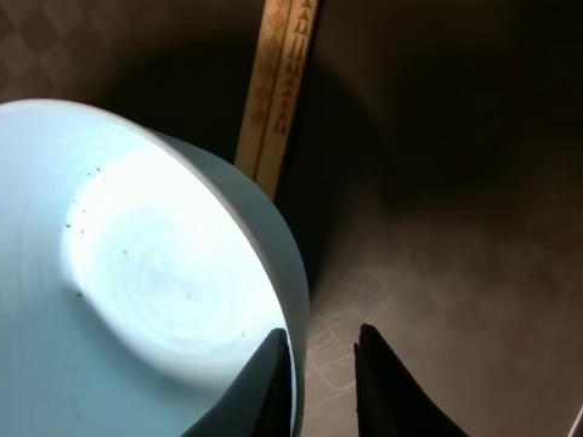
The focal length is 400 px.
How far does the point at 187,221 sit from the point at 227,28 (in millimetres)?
64

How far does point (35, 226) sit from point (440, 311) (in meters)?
0.135

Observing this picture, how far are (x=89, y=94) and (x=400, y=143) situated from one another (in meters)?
0.110

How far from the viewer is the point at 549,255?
0.122 m

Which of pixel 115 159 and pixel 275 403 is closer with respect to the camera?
pixel 275 403

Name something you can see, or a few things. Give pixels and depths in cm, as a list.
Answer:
- wooden chopsticks (277,85): 12.6 cm
- light-blue bowl (114,267): 13.9 cm

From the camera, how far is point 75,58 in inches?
5.56

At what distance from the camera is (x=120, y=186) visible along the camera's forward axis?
0.129 meters

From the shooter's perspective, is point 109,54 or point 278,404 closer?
point 278,404

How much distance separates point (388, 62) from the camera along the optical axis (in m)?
0.119

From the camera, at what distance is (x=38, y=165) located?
115mm

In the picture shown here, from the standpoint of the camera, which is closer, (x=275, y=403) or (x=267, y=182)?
(x=275, y=403)

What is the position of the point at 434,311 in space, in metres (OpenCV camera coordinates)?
(0.050, 0.032, 0.134)

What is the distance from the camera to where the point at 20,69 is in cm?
14.7

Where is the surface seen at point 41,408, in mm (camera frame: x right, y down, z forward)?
(-76, 58, 124)

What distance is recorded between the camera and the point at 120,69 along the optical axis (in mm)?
139

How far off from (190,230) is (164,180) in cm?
1.8

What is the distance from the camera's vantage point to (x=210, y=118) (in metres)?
0.135
